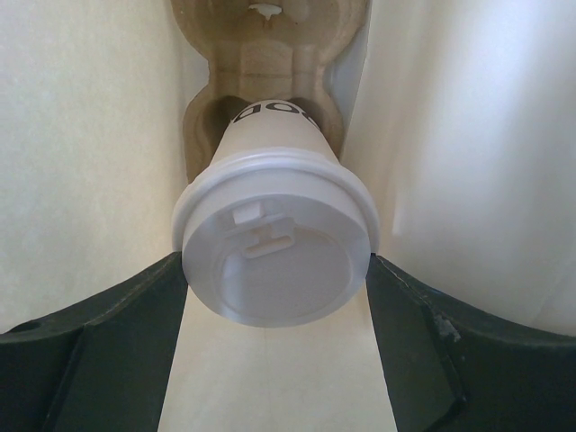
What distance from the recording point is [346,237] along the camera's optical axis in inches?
5.03

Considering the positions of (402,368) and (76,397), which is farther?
(402,368)

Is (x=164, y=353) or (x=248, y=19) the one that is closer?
(x=164, y=353)

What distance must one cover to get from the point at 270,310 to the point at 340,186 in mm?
60

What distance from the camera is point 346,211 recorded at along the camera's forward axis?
0.124 m

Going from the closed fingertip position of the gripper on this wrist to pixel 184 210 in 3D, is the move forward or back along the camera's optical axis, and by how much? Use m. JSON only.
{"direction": "back", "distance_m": 0.019}

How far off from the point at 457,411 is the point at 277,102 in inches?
6.74

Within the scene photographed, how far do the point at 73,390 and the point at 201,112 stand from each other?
0.591ft

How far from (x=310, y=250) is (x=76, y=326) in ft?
0.263

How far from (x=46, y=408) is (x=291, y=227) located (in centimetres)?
8.2

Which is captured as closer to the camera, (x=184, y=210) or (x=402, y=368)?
(x=402, y=368)

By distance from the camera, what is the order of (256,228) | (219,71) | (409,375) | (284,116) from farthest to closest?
(219,71) > (284,116) > (256,228) > (409,375)

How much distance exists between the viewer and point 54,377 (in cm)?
6.0

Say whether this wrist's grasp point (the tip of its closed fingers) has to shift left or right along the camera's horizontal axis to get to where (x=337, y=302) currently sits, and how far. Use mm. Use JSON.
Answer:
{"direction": "right", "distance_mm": 25}

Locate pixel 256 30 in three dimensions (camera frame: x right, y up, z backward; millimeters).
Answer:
(-13, 104, -193)

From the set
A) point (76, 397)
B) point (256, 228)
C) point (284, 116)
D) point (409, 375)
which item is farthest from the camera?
point (284, 116)

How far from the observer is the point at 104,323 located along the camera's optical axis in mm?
78

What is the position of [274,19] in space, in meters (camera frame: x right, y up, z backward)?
(-0.004, 0.109, -0.192)

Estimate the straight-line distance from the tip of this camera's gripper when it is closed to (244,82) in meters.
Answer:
0.116

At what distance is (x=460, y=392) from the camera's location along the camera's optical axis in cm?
7.1

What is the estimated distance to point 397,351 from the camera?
0.109 meters

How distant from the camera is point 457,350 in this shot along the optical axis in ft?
0.238

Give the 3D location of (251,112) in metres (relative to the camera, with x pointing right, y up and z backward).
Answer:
(-0.016, 0.056, -0.188)

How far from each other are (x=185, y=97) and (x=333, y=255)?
0.146 metres

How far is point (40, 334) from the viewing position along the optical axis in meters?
0.063

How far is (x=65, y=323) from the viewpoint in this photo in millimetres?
76

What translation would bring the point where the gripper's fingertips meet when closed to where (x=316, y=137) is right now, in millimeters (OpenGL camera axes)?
(18, 57, -17)
